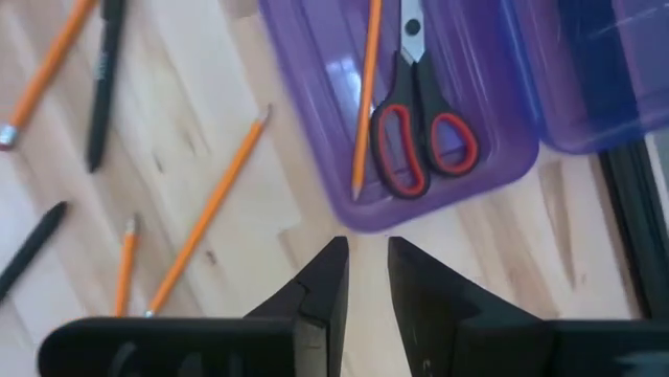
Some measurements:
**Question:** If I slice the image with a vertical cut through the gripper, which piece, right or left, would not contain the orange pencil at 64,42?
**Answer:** Right.

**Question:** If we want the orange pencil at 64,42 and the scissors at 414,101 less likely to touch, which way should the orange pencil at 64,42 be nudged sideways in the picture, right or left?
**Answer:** Left.

